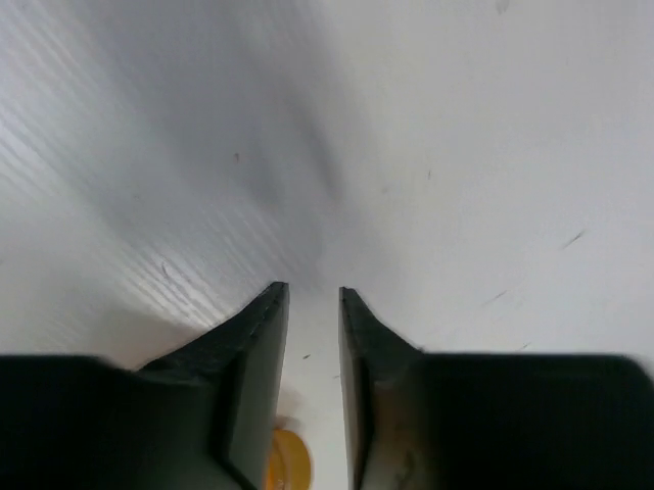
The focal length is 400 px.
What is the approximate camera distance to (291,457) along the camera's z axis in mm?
219

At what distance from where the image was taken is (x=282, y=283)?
16.7 centimetres

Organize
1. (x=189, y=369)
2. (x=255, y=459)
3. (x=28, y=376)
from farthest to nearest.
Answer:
(x=255, y=459), (x=189, y=369), (x=28, y=376)

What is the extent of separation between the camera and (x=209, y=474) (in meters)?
0.067

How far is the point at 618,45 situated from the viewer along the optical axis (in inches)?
6.69

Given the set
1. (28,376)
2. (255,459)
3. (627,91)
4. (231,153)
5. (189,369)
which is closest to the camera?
(28,376)

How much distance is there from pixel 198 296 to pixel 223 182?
0.054m

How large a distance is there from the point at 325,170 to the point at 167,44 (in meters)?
0.070

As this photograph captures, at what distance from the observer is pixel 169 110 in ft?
0.436

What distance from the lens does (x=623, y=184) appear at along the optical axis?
21.5cm

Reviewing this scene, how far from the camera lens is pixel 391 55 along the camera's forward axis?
14.5cm

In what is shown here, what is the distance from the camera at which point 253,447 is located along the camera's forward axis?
91 millimetres

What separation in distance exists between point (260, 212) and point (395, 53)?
0.258 ft

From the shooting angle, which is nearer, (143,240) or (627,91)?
(143,240)

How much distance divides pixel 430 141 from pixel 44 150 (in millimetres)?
141

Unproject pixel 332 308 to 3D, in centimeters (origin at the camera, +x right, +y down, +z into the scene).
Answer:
(0.3, 3.0, 20.0)

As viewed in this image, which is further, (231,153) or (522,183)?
(522,183)

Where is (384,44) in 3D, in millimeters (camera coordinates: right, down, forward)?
(21, -73, 142)

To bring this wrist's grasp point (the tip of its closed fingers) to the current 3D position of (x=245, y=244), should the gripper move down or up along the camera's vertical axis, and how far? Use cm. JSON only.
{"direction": "up", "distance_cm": 1.9}

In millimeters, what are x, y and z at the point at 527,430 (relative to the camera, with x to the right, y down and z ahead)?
(15, 14, 30)

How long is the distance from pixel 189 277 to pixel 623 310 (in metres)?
0.294

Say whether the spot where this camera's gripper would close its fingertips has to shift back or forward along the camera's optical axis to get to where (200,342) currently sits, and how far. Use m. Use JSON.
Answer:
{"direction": "back", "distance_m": 0.059}

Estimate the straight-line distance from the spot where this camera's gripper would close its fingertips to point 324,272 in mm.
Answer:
38

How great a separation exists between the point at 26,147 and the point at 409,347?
0.132 metres

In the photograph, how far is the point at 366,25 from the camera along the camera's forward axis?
0.137 meters

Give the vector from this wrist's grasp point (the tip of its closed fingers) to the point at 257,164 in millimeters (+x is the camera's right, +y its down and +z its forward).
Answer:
(-20, -48, 2)

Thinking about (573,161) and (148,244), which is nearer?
(148,244)
